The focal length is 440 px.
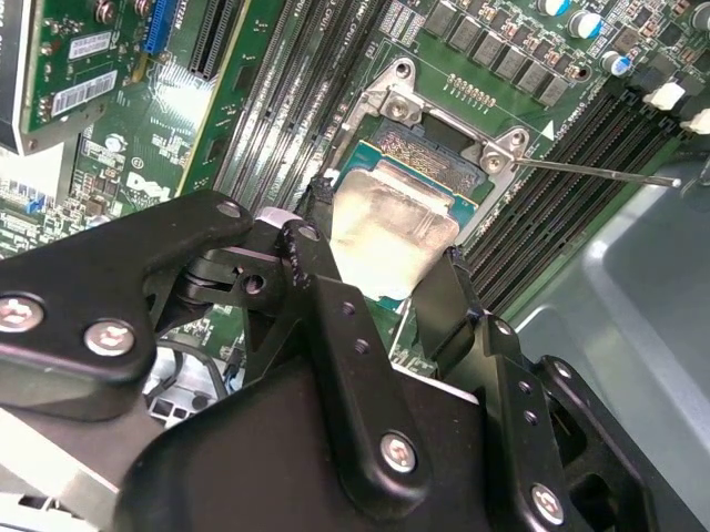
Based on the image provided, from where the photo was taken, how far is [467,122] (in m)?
0.18

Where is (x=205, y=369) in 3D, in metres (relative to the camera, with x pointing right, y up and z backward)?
(-0.097, -0.069, -0.288)

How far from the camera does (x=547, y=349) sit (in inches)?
8.25

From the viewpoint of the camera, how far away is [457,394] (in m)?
0.09

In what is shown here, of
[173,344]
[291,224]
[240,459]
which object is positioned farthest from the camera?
[173,344]

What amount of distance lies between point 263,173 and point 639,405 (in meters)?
0.17

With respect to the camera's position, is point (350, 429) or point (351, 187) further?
point (351, 187)

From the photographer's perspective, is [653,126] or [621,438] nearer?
[621,438]

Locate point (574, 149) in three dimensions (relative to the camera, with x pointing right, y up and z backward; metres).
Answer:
(0.092, 0.048, -0.183)

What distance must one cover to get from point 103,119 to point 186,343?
0.13 metres

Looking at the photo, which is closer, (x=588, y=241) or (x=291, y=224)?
(x=291, y=224)

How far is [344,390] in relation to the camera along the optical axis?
67 mm

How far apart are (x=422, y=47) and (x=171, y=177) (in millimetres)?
120

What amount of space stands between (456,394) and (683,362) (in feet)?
0.36

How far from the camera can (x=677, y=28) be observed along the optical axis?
0.16 metres

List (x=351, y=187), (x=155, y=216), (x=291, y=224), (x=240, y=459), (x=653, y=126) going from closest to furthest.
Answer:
1. (x=240, y=459)
2. (x=155, y=216)
3. (x=291, y=224)
4. (x=351, y=187)
5. (x=653, y=126)

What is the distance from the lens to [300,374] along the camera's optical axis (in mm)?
75

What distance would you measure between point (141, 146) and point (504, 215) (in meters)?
0.16

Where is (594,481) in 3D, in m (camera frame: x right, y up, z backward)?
(0.051, -0.046, -0.092)

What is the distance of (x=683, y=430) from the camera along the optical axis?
14.1 cm

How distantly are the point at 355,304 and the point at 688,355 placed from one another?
0.13 m

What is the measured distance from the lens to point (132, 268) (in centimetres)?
7.3

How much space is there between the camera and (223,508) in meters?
0.05
